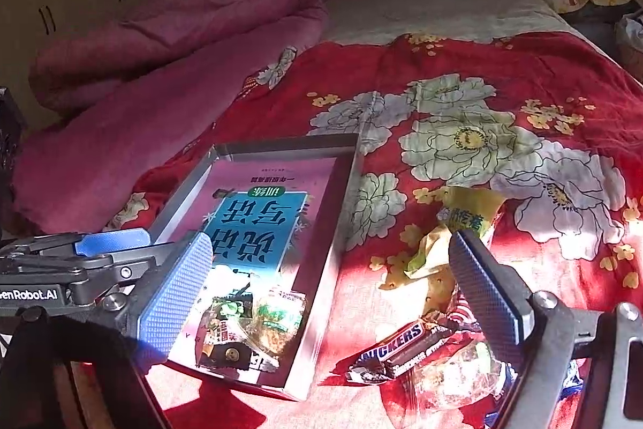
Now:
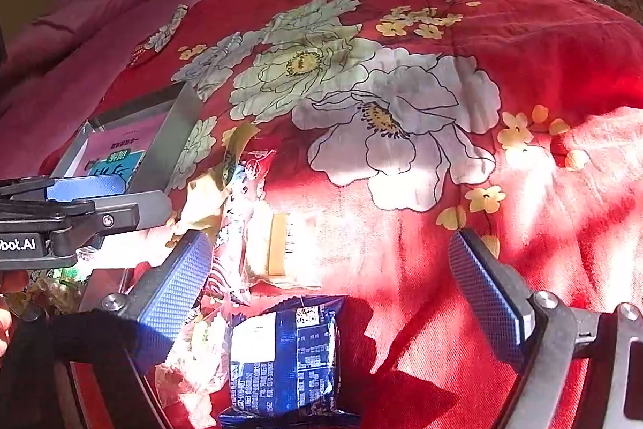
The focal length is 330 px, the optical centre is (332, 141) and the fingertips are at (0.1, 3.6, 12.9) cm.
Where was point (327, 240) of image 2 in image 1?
[534, 280]
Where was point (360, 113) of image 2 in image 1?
[546, 191]
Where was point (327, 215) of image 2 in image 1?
[532, 263]
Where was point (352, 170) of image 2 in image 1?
[545, 231]
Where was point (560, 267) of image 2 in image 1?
out of view
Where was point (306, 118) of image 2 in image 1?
[504, 190]
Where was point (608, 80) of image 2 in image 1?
out of view
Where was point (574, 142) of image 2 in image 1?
out of view
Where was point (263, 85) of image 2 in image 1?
[436, 152]
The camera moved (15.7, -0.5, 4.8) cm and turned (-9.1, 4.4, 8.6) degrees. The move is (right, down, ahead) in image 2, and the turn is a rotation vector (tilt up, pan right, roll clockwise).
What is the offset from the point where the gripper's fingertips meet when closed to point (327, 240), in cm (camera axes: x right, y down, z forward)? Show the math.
Same point in image 1: (534, 280)
Lens distortion: too large to triangulate
Depth by eye ~ 17.8 cm
Right of the camera ~ -0.3 cm
Down from the camera ~ 5.5 cm
Offset = (right, down, depth) - fingertips = (-0.3, 5.5, 17.8) - (0.1, 3.6, 12.9) = (-0.4, 1.9, 4.9) cm
Between the fingers? no
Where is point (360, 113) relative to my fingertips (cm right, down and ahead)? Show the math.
Same point in image 1: (546, 191)
Lens distortion: too large to triangulate
Depth by eye ~ 21.8 cm
Right of the camera = (x - centre x) * depth / focal length = (360 - 332) * 21.8 / 330 = 1.8 cm
Down from the camera = (y - centre y) * depth / focal length = (113 - 141) * 21.8 / 330 = -1.8 cm
Offset = (right, down, depth) - fingertips = (1.8, -1.8, 21.8) - (0.1, 3.6, 12.9) = (1.7, -5.4, 8.9) cm
Between the fingers? no
